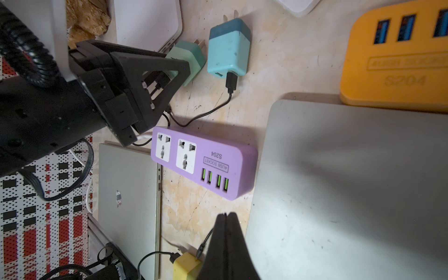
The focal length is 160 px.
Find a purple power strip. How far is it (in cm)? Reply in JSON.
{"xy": [217, 162], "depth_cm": 16.0}
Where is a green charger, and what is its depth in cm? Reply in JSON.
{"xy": [185, 50], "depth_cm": 19.5}
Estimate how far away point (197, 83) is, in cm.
22.1
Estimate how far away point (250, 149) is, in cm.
16.2
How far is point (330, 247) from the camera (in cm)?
11.7
